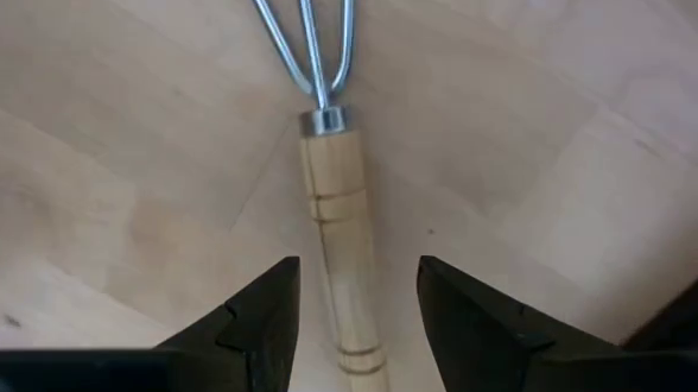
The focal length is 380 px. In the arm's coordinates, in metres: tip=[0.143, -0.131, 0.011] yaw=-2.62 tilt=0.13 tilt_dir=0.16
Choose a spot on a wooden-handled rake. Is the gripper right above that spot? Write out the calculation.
Wooden-handled rake: at (336, 251)
Spot straight below the gripper: (357, 253)
Gap right in the image: about -0.007 m
Gap up in the image: about 0.000 m
Image right, in the arm's axes = (cos(yaw), sin(yaw)) = (cos(-2.62), sin(-2.62)) = (-0.867, -0.498)
Image up, in the arm's axes = (-sin(yaw), cos(yaw)) = (0.498, -0.867)
Move = gap right * image right + gap up * image up = -0.007 * (-0.867, -0.498) + 0.000 * (0.498, -0.867) = (0.006, 0.003) m
Goal = tip + move = (0.143, -0.131) + (0.006, 0.003) = (0.149, -0.128) m
Length of the move = sqrt(0.006^2 + 0.003^2) = 0.007 m
Lined up (within 0.02 m)? 0.007 < 0.02, so yes
